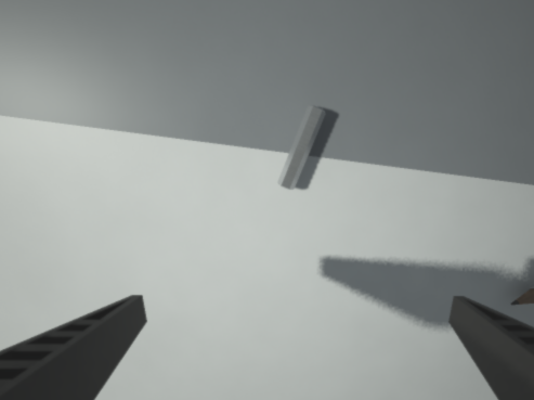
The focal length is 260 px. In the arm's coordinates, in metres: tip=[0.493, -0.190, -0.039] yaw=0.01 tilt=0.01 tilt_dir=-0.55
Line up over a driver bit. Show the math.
Driver bit: at (301, 146)
Where the gripper would land: (299, 242)
Gap right in the image: about 0.000 m
Gap up in the image: about 0.050 m
Image right, in the arm's axes = (cos(yaw), sin(yaw)) = (cos(0.01), sin(0.01)) = (1.000, 0.010)
Image up, in the arm's axes = (-sin(yaw), cos(yaw)) = (-0.010, 1.000)
Move = gap right * image right + gap up * image up = 0.000 * (1.000, 0.010) + 0.050 * (-0.010, 1.000) = (-0.001, 0.050) m
Target = tip + move = (0.493, -0.190) + (-0.001, 0.050) = (0.492, -0.140) m
Length of the move = sqrt((-0.001)^2 + 0.050^2) = 0.050 m
Lined up already (within 0.02 m)? 0.050 >= 0.02, so no
